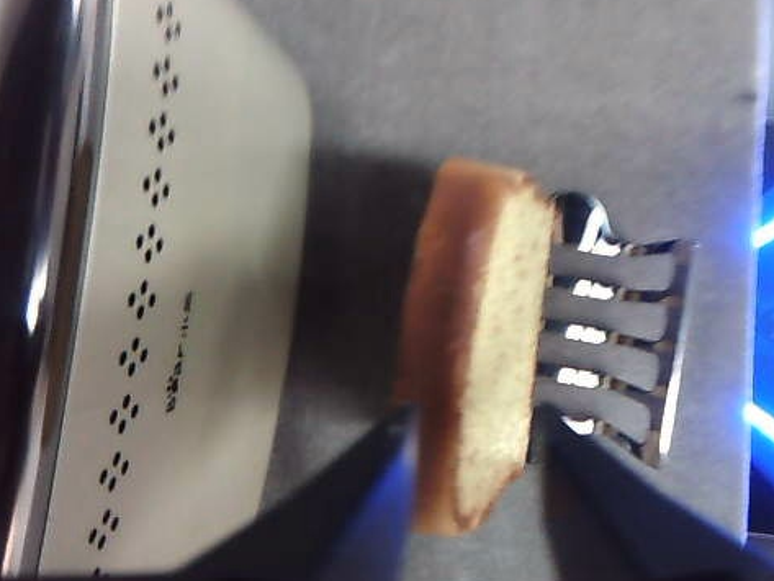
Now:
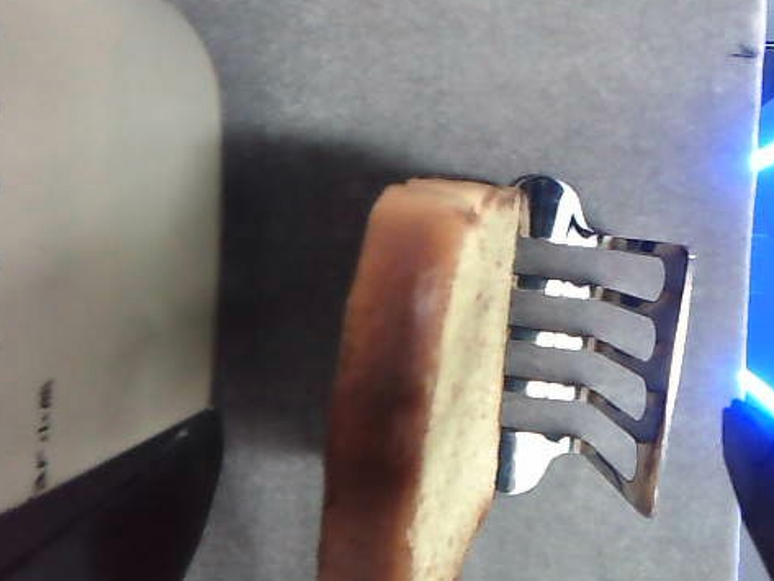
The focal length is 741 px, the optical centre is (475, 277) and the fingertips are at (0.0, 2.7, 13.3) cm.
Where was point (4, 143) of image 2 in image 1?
[178, 158]
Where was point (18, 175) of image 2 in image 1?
[182, 181]
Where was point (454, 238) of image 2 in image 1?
[499, 196]
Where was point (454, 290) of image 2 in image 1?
[498, 234]
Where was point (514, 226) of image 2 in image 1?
[549, 228]
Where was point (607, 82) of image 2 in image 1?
[631, 117]
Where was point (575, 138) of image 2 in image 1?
[602, 162]
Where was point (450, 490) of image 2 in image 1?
[492, 421]
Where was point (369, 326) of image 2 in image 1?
[433, 247]
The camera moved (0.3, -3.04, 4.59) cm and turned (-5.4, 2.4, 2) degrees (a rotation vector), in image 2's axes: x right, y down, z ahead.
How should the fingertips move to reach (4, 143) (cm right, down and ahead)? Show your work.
Same point in image 1: (178, 158)
Lens distortion: small
Without the rotation = (178, 158) rotated by (5.4, -2.4, -2) degrees = (130, 94)
Shift in x = 130 − 4 = 126 px
Pixels from centre = 130 − 475 = -345 px
Depth = (focal length × move right − pixels from centre × move ahead) ÷ shift = (741 × 0.3 − (-345) × 4.59) ÷ 126 = (222.3 − (-1583.55)) ÷ 126 = 1805.85 ÷ 126 = 14.3 cm
Right of the camera = (x − centre x) × depth ÷ focal length = (4 − 475) × 14.3 ÷ 741 = -9.1 cm
Down from the camera = (y − centre y) × depth ÷ focal length = (143 − 277) × 14.3 ÷ 741 = -2.6 cm
Offset = (right, down, depth) − fingertips = (-9.1, -2.6, 14.3) − (0.0, 2.7, 13.3) = (-9.1, -5.3, 1.0) cm
Between the fingers? no
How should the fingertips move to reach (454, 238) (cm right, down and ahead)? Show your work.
Same point in image 1: (499, 196)
Lens distortion: small
Without the rotation = (499, 196) rotated by (5.4, -2.4, -2) degrees = (464, 124)
Shift in y = 124 − 238 = -114 px
Pixels from centre = 124 − 277 = -153 px
Depth = (focal length × move down − pixels from centre × move ahead) ÷ shift = (741 × (-3.04) − (-153) × 4.59) ÷ (-114) = (-2252.64 − (-702.27)) ÷ (-114) = -1550.37 ÷ (-114) = 13.6 cm
Right of the camera = (x − centre x) × depth ÷ focal length = (454 − 475) × 13.6 ÷ 741 = -0.4 cm
Down from the camera = (y − centre y) × depth ÷ focal length = (238 − 277) × 13.6 ÷ 741 = -0.7 cm
Offset = (right, down, depth) − fingertips = (-0.4, -0.7, 13.6) − (0.0, 2.7, 13.3) = (-0.4, -3.4, 0.3) cm
Between the fingers? no
